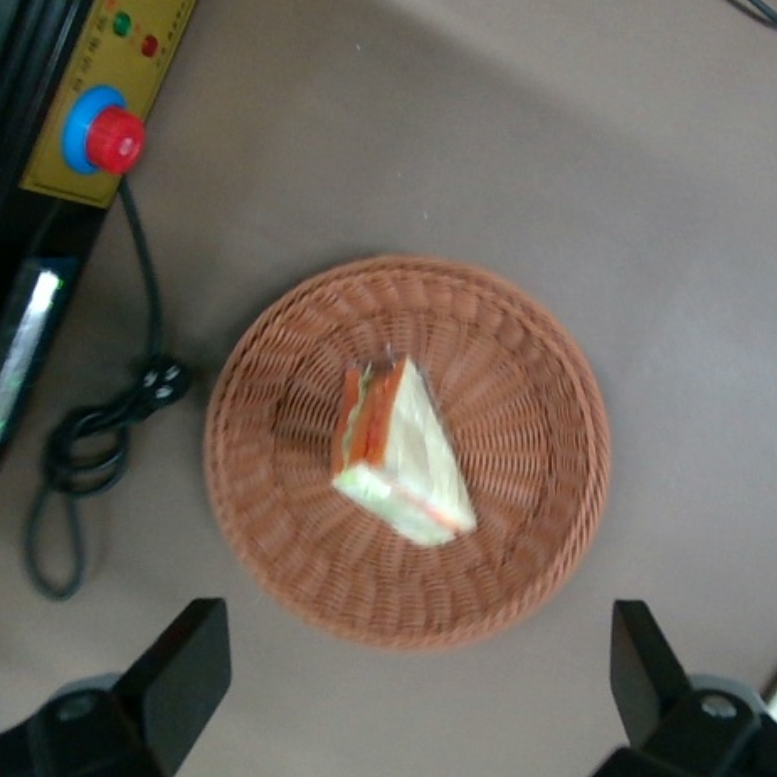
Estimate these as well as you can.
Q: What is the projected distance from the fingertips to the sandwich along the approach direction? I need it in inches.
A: Approximately 9.4 inches
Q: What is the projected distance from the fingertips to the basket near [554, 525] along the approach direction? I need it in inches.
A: Approximately 12.7 inches
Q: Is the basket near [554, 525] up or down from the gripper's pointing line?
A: Down
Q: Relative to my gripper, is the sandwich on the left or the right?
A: Left
